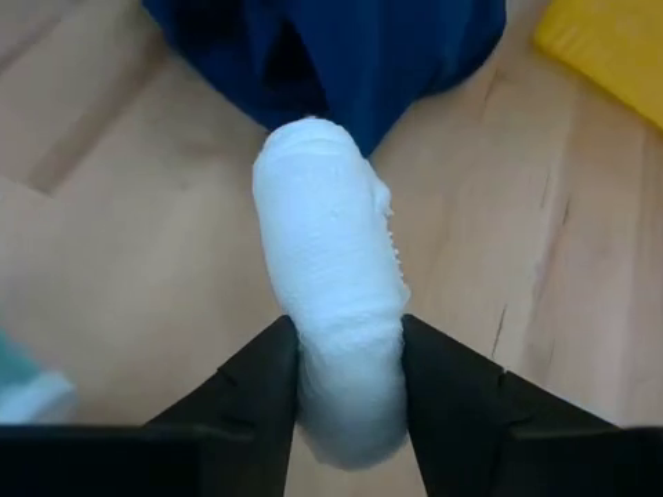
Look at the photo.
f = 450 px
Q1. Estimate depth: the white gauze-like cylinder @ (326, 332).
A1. 9.6 centimeters

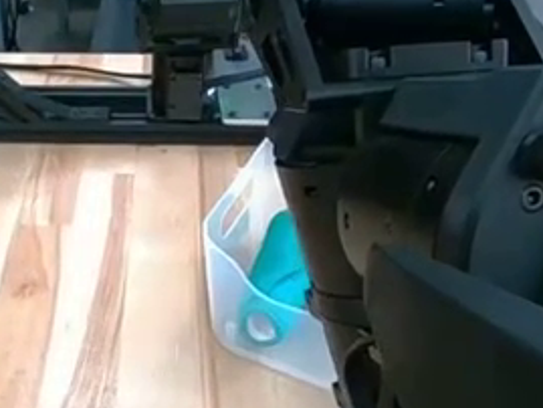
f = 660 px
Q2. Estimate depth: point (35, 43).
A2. 235.5 centimeters

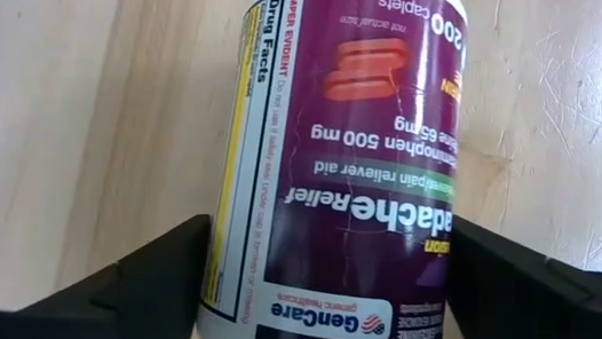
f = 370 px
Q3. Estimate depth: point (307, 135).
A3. 7.7 centimeters

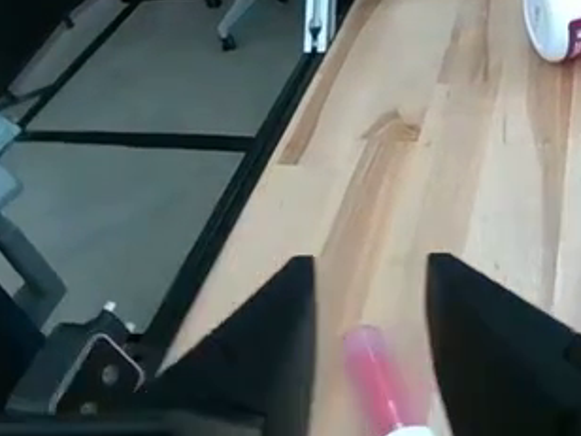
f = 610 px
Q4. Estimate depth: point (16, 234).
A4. 87.0 centimeters

